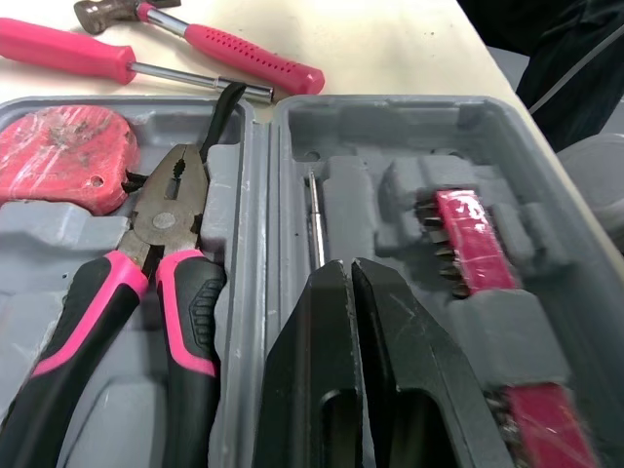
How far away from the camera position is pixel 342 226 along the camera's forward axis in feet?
0.462

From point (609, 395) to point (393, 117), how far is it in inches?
5.39

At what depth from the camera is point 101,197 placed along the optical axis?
0.146 metres

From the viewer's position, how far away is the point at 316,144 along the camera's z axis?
0.188m

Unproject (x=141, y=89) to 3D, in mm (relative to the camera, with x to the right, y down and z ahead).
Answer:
(-101, -87, 224)

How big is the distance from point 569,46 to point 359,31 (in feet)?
2.084

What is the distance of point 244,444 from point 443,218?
0.336 ft

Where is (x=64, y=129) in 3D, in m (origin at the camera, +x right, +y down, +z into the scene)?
(-0.105, -0.045, 0.161)

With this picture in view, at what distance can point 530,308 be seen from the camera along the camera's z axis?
120 mm

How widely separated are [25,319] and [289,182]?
3.79 inches

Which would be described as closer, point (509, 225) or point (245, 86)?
point (509, 225)

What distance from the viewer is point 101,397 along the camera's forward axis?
112 millimetres

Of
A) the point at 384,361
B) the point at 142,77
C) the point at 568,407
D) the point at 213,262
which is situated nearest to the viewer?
the point at 384,361

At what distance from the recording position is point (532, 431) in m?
0.101

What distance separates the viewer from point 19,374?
0.345 feet

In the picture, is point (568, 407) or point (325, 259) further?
point (325, 259)

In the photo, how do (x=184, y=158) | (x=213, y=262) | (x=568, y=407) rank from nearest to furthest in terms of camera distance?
(x=568, y=407) → (x=213, y=262) → (x=184, y=158)

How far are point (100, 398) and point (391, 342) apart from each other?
0.095 meters

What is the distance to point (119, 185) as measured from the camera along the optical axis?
0.151 m

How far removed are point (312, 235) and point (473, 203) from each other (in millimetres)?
64

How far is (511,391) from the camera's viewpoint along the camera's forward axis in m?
0.107

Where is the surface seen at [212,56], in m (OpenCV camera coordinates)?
(-0.063, -0.112, 0.236)

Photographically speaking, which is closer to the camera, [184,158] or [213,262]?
[213,262]
